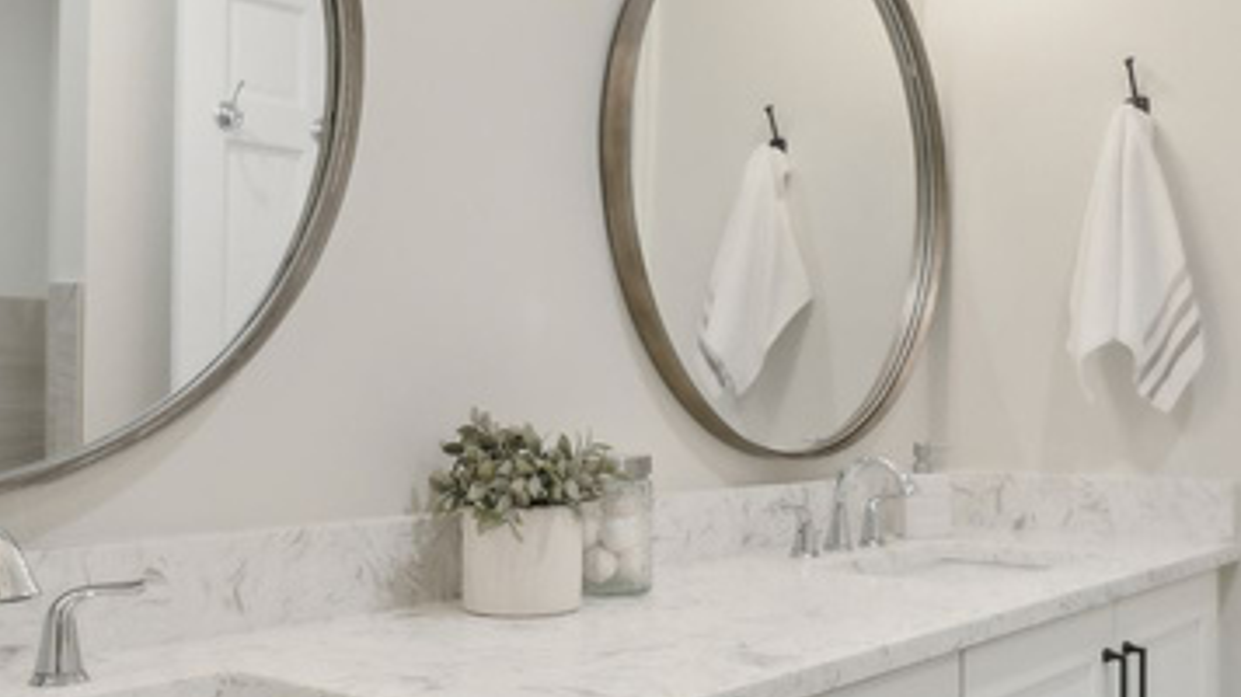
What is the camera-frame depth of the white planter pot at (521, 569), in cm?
164.9
